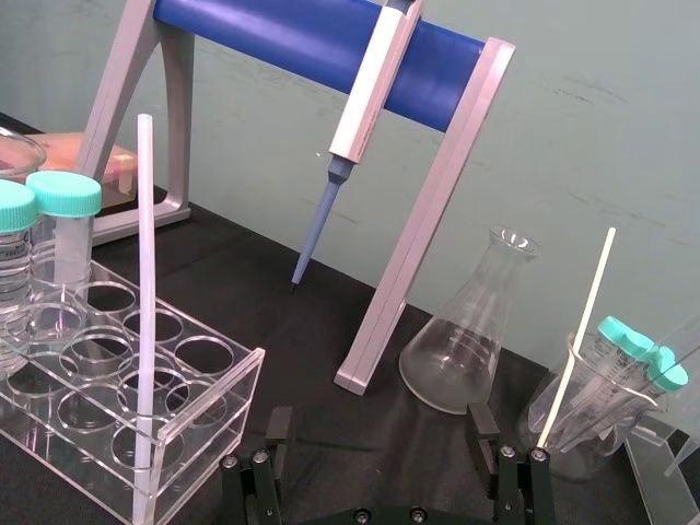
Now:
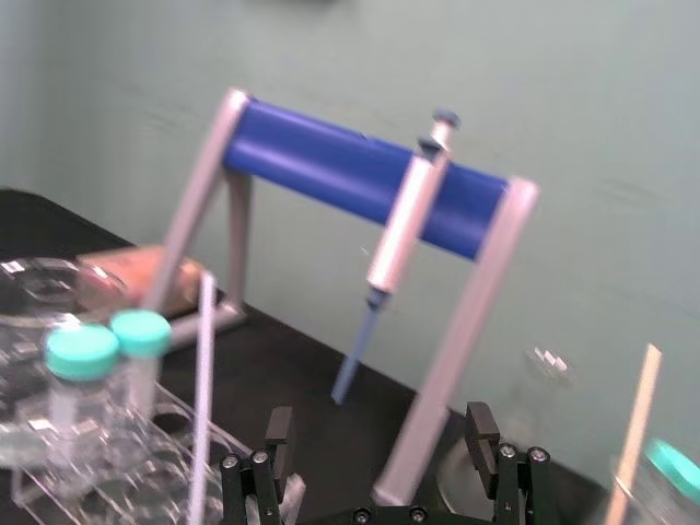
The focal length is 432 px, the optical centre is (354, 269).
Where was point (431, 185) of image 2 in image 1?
[401, 40]
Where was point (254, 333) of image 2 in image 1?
[199, 228]
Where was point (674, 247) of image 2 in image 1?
[627, 150]
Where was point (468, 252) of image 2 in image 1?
[437, 123]
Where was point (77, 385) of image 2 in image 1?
out of view
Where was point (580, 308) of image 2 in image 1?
[533, 213]
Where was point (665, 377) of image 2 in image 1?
[605, 278]
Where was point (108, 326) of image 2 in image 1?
[22, 182]
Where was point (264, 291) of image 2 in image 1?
[210, 200]
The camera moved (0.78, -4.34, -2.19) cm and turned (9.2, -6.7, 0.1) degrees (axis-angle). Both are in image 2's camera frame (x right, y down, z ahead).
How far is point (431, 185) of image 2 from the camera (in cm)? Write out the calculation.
Same point in image 1: (401, 40)
Lens distortion: small
Corrected for the turn = (401, 40) rotated by (-9.2, 6.7, -0.1) degrees = (448, 119)
Parallax in y = 119 - 185 = -66 px
Pixels from centre = 119 - 269 = -150 px
Depth = (focal length · move down - pixels from centre · move ahead) / parallax = (432 · (-4.34) - (-150) · (-2.19)) / (-66) = (-1874.88 - 328.5) / (-66) = -2203.38 / (-66) = 33.4 cm
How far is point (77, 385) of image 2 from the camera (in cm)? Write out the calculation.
Same point in image 1: out of view, so can't triangulate
Depth ≈ 23.4 cm
